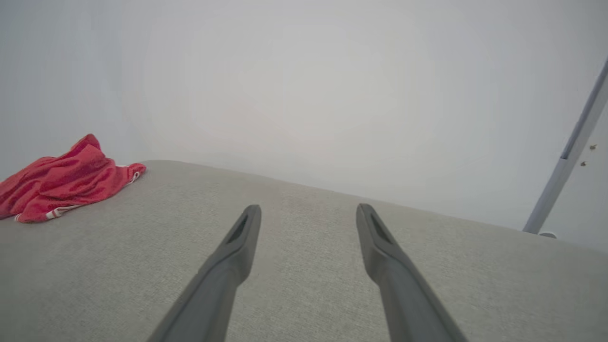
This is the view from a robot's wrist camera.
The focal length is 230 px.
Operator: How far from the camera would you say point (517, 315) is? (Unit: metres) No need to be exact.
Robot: Depth: 0.23 m.
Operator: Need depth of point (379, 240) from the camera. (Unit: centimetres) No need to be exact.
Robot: Depth: 8 cm.
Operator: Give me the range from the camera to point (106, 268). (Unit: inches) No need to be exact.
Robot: The depth is 11 in.
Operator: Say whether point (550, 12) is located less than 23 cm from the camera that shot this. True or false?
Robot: false
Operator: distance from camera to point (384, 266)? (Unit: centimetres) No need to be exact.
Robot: Point (384, 266) sits about 8 cm away.
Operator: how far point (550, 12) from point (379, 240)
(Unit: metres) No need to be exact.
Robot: Straight line: 0.57 m.
